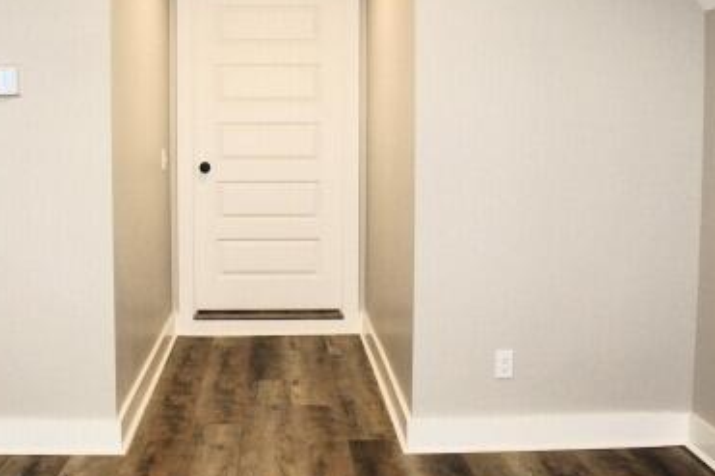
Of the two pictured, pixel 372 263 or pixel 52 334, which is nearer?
pixel 52 334

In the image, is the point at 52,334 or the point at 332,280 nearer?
the point at 52,334

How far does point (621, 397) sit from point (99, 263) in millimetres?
2187

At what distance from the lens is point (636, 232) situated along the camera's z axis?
139 inches

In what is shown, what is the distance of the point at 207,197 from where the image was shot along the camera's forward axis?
5.25m

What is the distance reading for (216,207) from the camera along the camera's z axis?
5269mm

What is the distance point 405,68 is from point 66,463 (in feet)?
6.93

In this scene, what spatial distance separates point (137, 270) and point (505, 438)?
5.86 ft

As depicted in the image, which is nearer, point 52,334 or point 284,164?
point 52,334

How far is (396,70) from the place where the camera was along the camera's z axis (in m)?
3.92

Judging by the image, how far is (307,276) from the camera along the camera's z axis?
213 inches

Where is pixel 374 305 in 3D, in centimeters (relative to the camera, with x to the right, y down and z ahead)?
(9, 38, 484)

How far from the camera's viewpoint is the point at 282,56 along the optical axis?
5.17 metres

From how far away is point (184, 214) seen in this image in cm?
522

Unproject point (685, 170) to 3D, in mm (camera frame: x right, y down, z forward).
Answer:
(1296, -272, 3517)

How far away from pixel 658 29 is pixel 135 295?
2492 mm

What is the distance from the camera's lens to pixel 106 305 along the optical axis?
3.37 m

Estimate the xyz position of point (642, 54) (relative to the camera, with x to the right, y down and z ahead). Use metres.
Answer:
(1.12, -0.73, 3.45)

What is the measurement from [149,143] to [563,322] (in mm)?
2207

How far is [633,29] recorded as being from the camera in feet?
11.3

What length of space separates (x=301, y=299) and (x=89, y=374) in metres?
2.16
